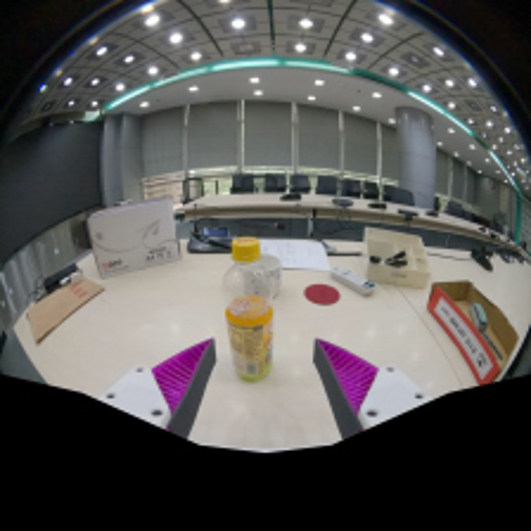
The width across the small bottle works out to 5cm.
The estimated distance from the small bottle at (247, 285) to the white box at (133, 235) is 55cm.
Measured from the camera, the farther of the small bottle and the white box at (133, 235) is the white box.
